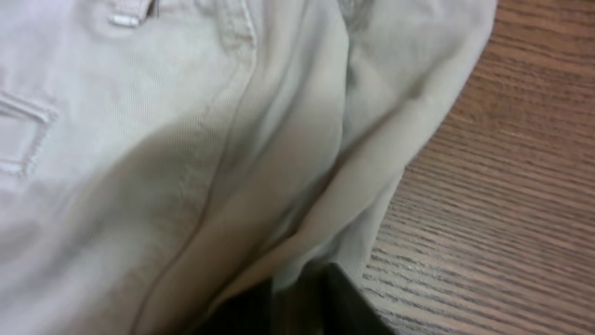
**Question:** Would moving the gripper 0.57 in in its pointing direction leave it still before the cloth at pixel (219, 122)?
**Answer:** Yes.

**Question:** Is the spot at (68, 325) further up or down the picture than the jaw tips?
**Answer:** Down.

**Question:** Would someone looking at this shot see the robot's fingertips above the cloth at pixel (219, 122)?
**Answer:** No.

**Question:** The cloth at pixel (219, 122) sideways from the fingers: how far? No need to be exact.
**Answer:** Left 1 in.

